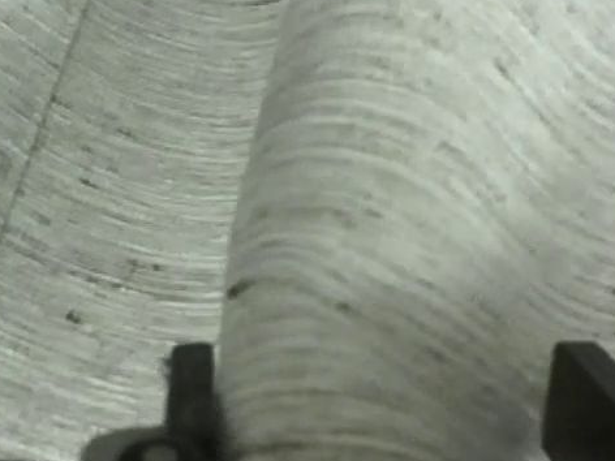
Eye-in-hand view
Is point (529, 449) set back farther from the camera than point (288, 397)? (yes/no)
yes
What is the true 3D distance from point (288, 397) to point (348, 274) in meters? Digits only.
0.025
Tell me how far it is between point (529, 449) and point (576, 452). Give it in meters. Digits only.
0.025
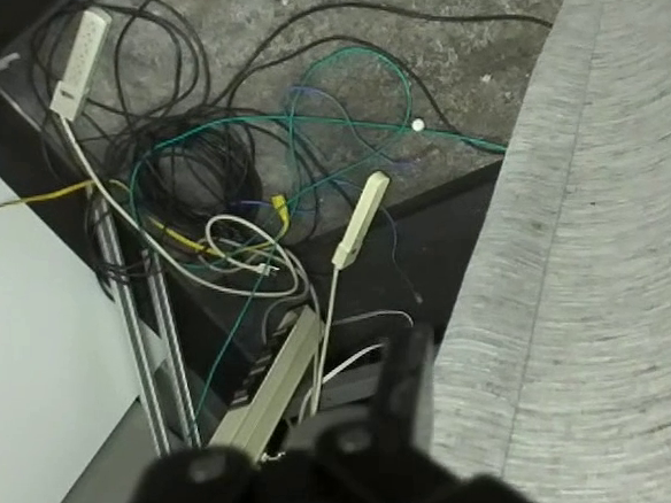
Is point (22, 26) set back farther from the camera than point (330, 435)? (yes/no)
yes
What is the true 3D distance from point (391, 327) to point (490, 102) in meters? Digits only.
0.635
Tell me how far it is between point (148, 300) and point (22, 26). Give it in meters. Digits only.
0.740
